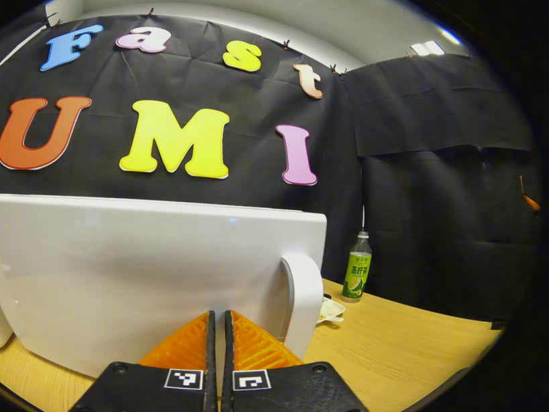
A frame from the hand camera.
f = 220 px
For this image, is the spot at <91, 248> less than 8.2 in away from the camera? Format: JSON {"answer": true}
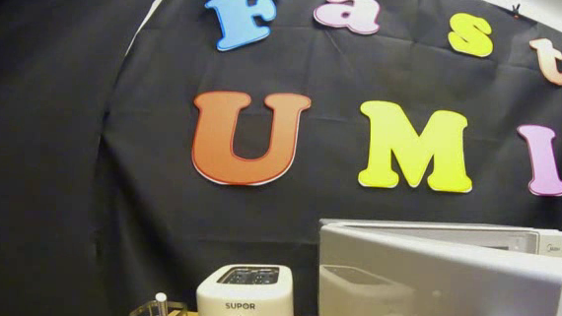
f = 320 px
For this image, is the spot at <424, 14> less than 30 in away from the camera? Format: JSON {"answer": false}
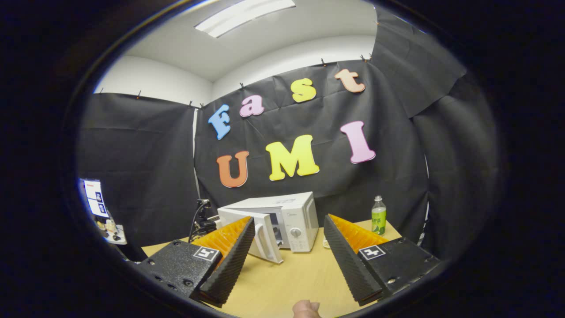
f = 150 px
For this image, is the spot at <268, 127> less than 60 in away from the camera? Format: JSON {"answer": true}
